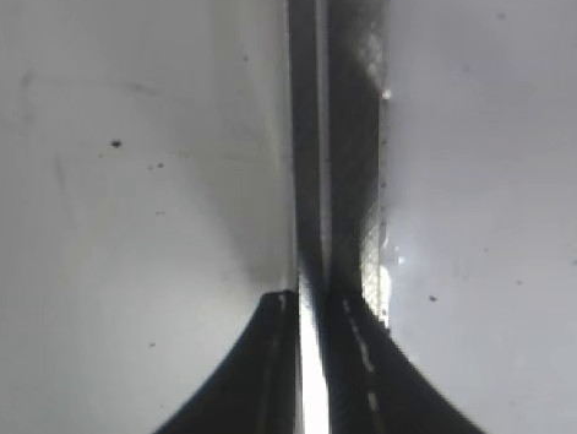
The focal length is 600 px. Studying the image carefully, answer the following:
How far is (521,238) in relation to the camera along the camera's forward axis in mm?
112

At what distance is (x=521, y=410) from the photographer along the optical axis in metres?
0.13

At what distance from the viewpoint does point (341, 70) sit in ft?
0.32

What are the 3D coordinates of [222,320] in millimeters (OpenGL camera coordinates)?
(-13, -20, -120)

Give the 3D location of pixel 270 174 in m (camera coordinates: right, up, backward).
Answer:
(-0.003, 0.007, -0.105)

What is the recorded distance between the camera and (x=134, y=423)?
5.12 inches

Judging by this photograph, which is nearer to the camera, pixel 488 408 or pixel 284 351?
pixel 284 351

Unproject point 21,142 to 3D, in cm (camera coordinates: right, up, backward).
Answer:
(-4.5, 1.2, -10.1)

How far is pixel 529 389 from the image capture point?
0.420ft

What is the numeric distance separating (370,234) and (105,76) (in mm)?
53

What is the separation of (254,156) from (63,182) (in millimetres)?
33

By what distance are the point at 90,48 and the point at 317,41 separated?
36 millimetres

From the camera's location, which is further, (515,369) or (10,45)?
(515,369)

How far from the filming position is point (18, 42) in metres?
0.09

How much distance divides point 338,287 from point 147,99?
1.93 inches

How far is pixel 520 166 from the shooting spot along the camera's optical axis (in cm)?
10.5

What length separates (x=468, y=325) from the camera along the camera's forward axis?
0.12m

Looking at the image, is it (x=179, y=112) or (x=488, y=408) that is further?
(x=488, y=408)

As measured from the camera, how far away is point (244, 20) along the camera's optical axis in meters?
0.09

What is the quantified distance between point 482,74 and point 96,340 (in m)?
0.09

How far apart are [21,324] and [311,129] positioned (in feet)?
0.22
